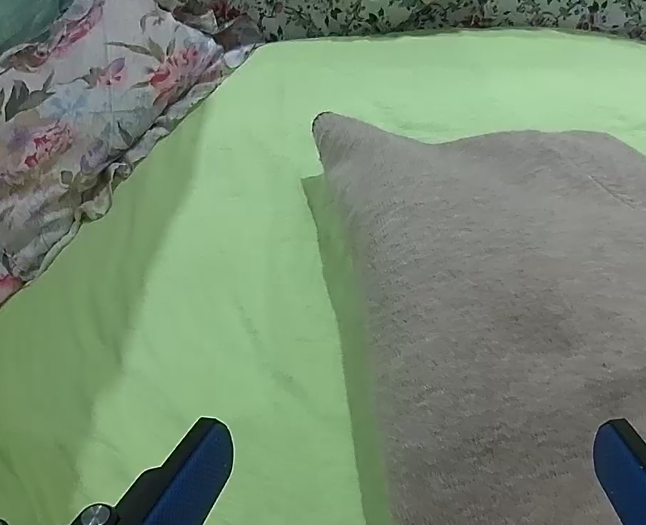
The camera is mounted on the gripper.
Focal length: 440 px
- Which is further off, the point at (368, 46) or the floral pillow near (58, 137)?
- The point at (368, 46).
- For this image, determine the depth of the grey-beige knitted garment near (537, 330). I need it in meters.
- 0.163 meters.
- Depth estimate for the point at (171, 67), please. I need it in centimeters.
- 45.5 centimeters.
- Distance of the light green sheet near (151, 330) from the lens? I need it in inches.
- 11.6 inches.
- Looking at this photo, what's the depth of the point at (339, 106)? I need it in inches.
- 16.7 inches.
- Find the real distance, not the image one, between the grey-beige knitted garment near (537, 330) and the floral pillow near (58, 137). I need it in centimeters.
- 45.2 centimeters.
